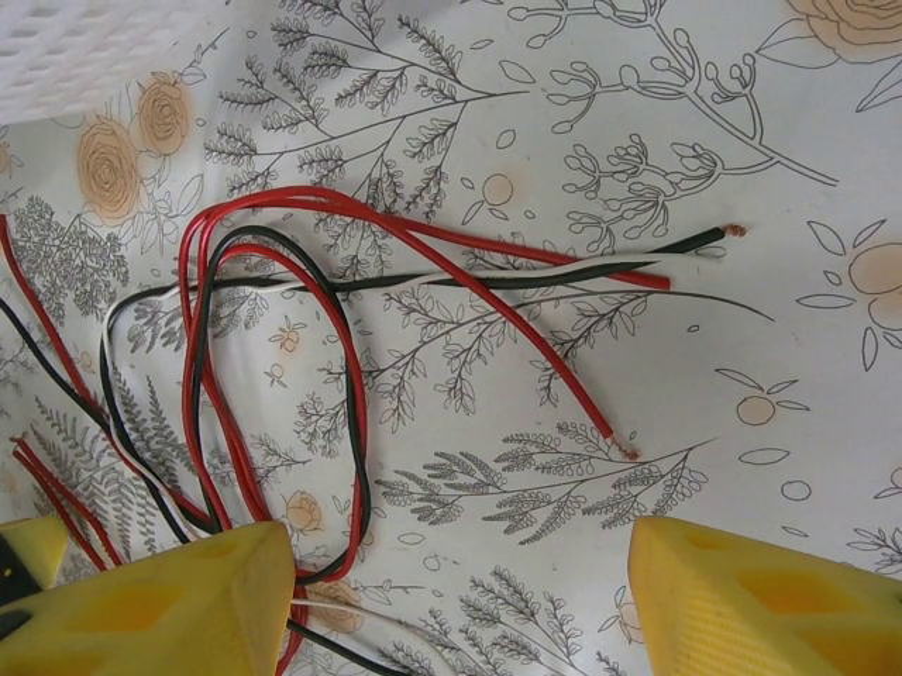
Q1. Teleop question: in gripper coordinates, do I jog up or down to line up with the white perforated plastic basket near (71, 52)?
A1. It's up in the gripper's frame.

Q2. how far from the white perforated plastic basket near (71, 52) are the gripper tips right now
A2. 17.0 centimetres, roughly.

